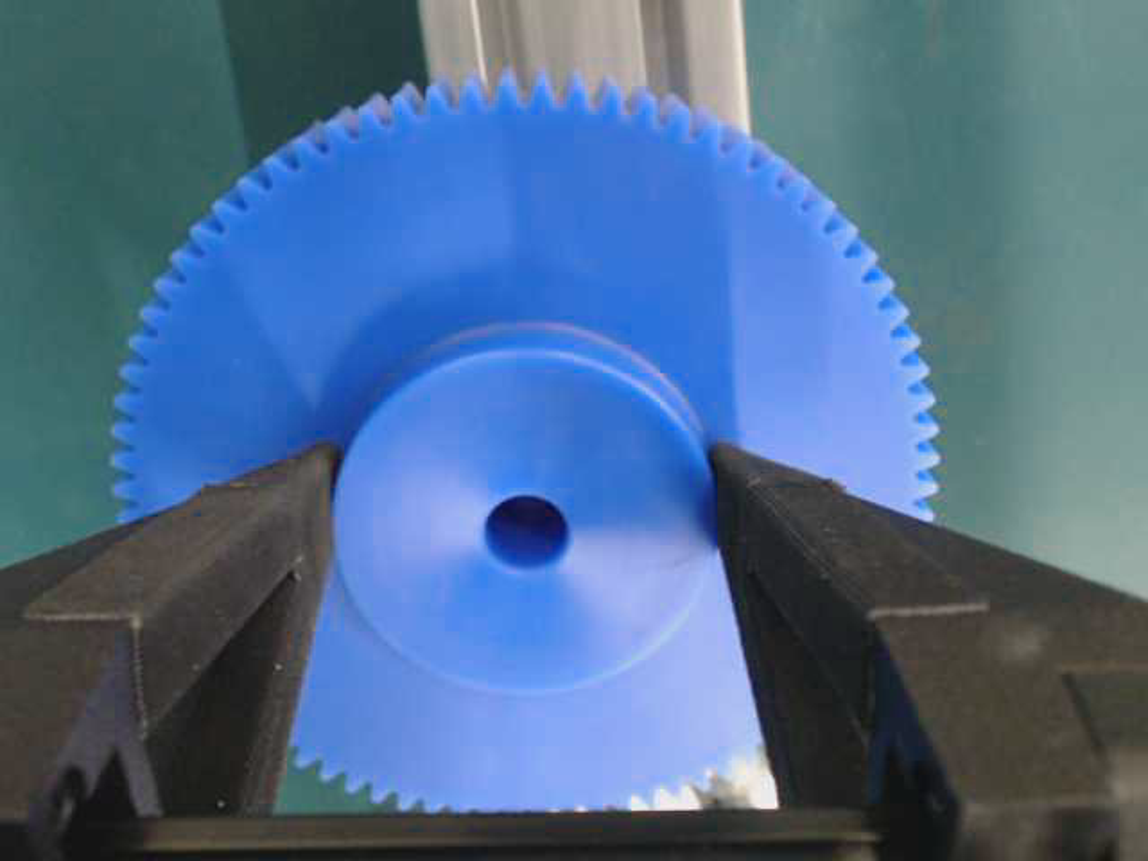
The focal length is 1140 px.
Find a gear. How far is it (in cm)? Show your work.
Pixel: (508, 295)
Edge pixels: (314, 127), (757, 745)
Size in pixels = sqrt((757 - 314)^2 + (745 - 127)^2) = 760 px
Actual size ≈ 11.5 cm
Depth = focal length * actual size / size in pixels = 1140 * 11.5 / 760 = 17.2 cm
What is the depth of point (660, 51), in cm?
20.7
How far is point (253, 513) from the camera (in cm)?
13.3
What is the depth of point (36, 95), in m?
0.246
